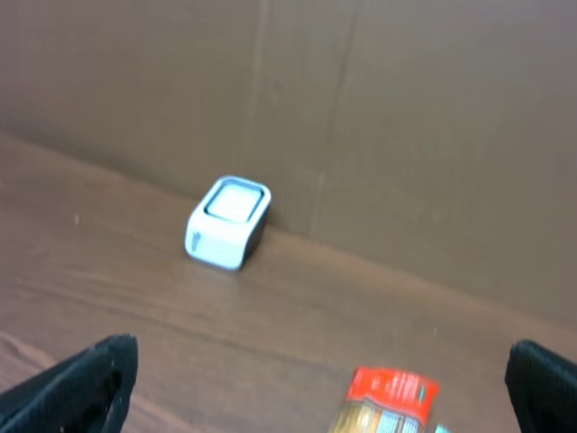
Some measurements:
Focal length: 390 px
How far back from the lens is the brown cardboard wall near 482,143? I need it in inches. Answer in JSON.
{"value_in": 21.0}
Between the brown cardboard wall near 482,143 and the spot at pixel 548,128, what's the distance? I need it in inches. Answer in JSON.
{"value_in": 3.3}
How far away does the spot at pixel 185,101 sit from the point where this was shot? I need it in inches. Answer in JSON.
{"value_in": 27.6}
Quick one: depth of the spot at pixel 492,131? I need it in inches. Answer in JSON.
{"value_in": 20.6}
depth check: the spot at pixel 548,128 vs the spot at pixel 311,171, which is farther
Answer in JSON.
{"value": "spot at pixel 311,171"}
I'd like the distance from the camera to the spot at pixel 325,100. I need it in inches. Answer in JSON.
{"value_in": 23.7}
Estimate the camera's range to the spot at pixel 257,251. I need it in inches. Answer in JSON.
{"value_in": 24.8}
